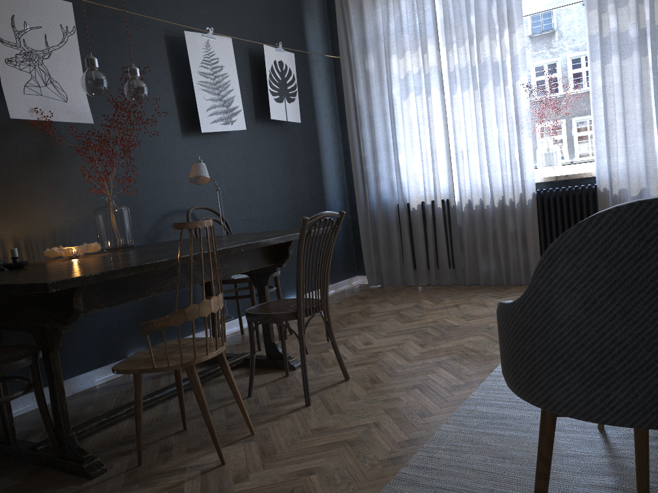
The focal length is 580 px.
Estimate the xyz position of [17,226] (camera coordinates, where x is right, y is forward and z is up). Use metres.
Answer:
(-1.55, 2.88, 0.10)

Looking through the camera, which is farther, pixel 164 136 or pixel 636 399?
pixel 164 136

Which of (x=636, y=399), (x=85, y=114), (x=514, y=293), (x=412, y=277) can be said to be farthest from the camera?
(x=412, y=277)

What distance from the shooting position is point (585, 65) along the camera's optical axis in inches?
179

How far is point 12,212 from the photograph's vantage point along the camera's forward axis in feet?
9.39

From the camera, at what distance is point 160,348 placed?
221 cm

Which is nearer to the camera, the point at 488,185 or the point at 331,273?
the point at 488,185

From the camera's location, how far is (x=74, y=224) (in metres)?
3.14

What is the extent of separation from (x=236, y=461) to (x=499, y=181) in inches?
133

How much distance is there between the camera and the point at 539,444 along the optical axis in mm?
1398

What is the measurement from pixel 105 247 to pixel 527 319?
2.36m

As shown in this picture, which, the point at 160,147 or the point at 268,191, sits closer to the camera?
the point at 160,147

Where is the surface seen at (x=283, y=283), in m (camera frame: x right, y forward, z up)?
(-0.37, 4.67, -0.30)

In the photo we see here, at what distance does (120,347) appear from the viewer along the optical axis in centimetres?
335

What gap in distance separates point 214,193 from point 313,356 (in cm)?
148

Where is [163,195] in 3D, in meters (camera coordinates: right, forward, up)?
(-1.05, 3.68, 0.33)

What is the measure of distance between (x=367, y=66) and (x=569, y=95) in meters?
1.71

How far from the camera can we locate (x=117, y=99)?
3102 mm

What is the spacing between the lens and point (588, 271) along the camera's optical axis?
44.0 inches

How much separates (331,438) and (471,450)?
0.51 meters

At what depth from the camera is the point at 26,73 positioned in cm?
287

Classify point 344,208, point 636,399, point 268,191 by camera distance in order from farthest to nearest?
point 344,208 → point 268,191 → point 636,399

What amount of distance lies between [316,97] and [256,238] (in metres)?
2.88
